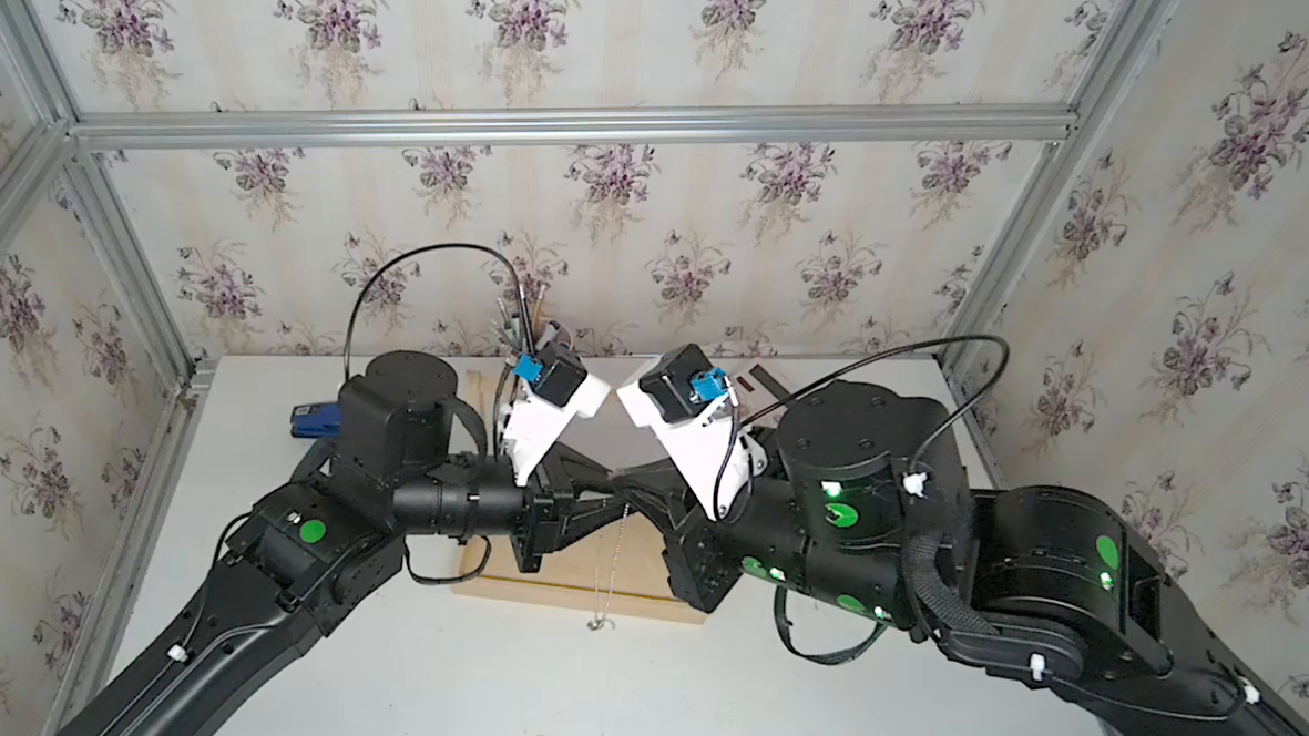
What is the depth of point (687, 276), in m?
1.174
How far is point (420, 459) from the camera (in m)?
0.505
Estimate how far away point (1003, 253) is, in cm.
111.1
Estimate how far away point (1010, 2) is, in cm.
89.5
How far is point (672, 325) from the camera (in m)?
1.232
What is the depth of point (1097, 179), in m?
0.972
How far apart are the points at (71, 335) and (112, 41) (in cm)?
34.5
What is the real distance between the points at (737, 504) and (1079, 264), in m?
0.832
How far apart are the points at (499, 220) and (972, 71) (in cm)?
59.8
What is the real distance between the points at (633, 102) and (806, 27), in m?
0.208
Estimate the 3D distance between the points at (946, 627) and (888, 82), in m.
0.821
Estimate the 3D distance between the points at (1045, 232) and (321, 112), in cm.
93.8
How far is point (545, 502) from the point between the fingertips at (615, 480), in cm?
5.2
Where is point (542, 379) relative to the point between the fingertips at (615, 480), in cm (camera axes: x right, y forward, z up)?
-4.9, -2.0, 6.6
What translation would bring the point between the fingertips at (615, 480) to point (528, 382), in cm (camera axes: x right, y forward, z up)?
-5.8, -0.6, 6.5
